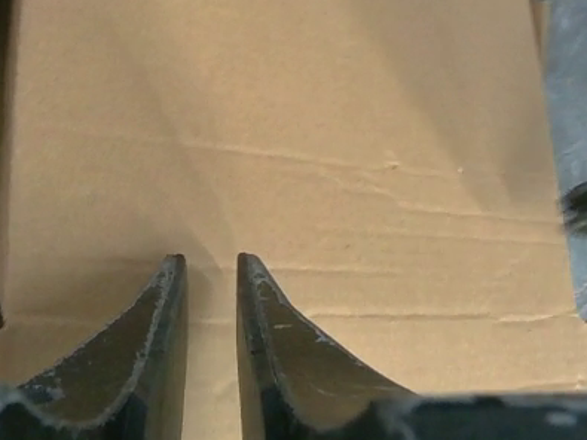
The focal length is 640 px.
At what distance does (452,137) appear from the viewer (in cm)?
21.5

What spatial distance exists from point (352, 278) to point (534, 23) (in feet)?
0.43

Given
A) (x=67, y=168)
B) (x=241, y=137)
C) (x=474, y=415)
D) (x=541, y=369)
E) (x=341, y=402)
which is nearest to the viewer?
(x=474, y=415)

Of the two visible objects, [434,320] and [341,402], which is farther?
[434,320]

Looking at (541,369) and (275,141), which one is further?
(541,369)

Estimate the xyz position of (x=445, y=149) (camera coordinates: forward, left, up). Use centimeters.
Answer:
(21.3, -4.8, 2.3)

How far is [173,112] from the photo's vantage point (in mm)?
161

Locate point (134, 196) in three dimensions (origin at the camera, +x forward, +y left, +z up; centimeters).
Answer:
(15.2, 3.9, 0.6)

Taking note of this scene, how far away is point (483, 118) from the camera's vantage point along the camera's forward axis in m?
0.23

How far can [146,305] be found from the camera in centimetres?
10.8

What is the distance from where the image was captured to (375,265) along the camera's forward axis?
0.19 metres

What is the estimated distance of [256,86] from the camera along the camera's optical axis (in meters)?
0.17

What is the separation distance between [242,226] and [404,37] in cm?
8.8

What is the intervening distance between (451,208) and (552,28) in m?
0.15

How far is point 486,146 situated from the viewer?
224 millimetres

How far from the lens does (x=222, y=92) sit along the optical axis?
0.555 ft

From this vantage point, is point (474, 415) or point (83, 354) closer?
point (474, 415)

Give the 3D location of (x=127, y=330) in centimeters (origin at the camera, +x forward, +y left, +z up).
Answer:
(9.6, 2.5, -1.7)

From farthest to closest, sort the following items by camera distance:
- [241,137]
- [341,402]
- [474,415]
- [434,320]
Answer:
1. [434,320]
2. [241,137]
3. [341,402]
4. [474,415]

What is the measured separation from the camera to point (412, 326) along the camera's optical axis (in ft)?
0.64

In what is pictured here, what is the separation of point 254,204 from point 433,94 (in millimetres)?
79

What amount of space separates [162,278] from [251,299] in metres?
0.02

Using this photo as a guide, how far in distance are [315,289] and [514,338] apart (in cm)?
8.0
